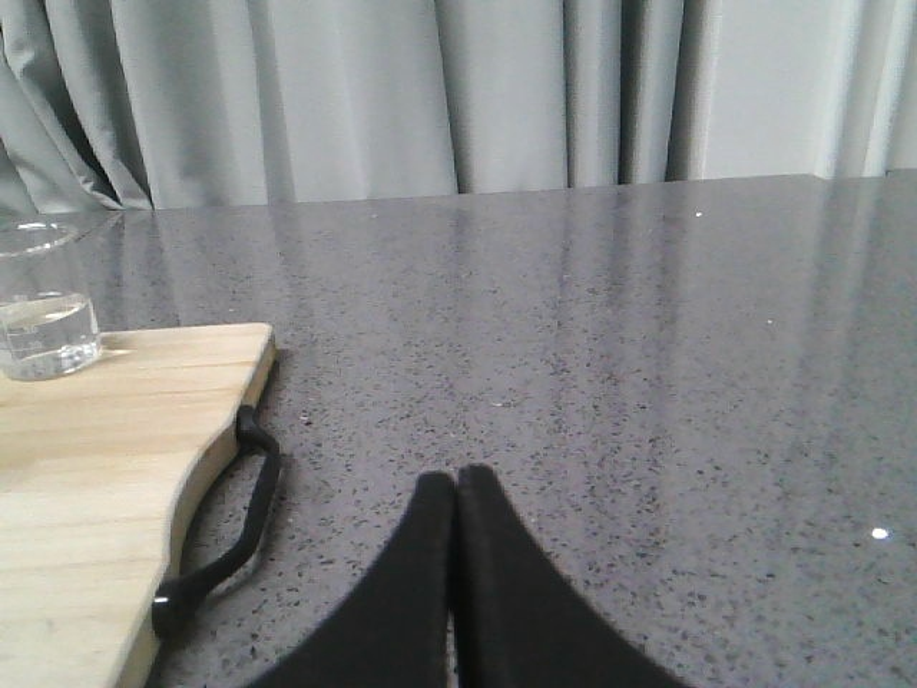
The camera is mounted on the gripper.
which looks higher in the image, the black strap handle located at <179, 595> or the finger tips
The finger tips.
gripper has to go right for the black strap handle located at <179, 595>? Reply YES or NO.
NO.
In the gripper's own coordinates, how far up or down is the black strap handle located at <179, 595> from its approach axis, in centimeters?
6.9 down
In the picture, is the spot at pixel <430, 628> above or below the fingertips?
Below.
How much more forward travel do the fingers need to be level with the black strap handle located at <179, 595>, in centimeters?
6.3
